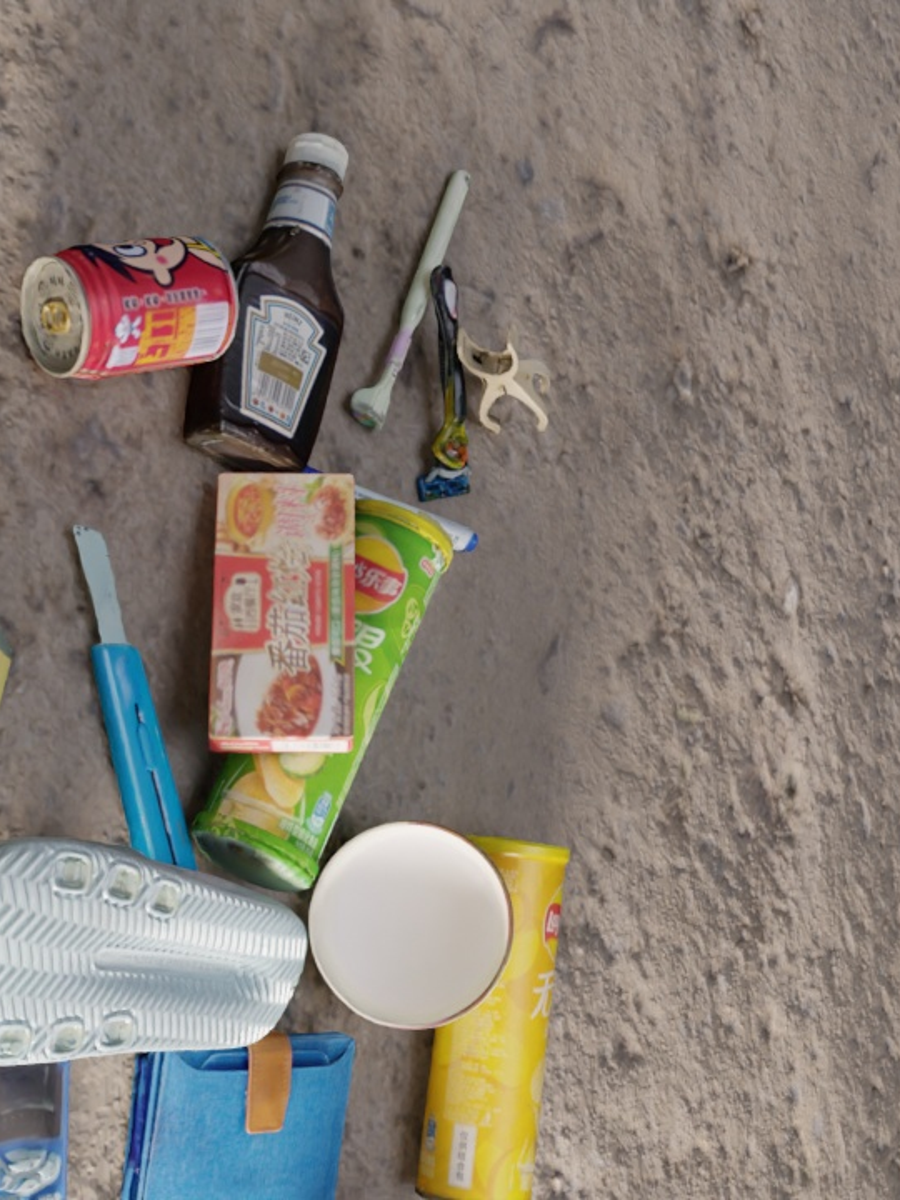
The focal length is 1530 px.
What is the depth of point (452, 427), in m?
0.923
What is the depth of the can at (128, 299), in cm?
77.6
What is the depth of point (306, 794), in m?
0.806
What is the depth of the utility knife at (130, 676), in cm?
79.5
